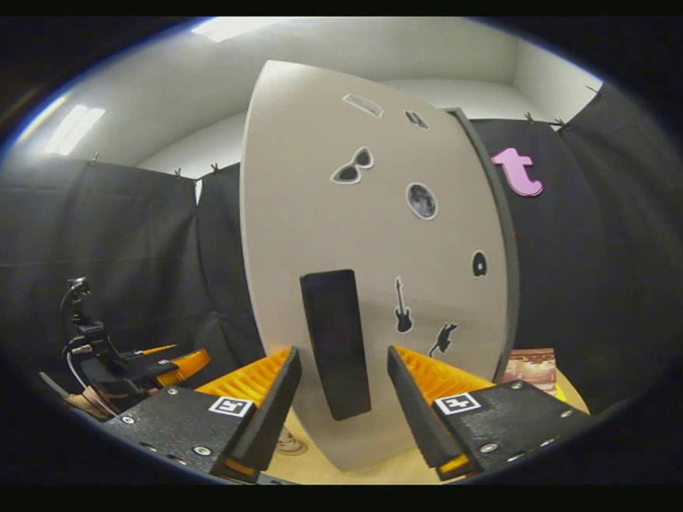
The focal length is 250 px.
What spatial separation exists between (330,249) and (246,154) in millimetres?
84

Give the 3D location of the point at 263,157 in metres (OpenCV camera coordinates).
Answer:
(-0.047, -0.068, 0.132)

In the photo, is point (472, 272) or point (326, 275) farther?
point (472, 272)

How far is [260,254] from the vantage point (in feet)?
0.415

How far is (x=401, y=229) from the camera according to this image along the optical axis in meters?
0.166

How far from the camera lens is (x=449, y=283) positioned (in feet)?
0.582

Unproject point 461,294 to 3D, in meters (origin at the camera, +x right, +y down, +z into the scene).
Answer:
(0.098, 0.036, 0.181)

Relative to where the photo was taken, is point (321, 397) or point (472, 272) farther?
point (472, 272)

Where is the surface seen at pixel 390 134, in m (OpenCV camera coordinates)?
(0.040, -0.113, 0.175)

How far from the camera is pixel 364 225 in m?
0.154

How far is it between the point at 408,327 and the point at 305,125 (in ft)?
0.575

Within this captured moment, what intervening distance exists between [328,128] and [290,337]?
0.521 feet

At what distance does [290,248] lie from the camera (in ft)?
0.440

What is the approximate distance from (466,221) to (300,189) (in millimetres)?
145

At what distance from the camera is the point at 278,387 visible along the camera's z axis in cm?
8.4

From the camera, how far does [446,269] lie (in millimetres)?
178

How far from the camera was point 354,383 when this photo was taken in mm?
131

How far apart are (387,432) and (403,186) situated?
0.217 meters

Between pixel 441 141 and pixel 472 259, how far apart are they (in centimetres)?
13.2

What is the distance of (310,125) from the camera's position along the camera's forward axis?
0.147m
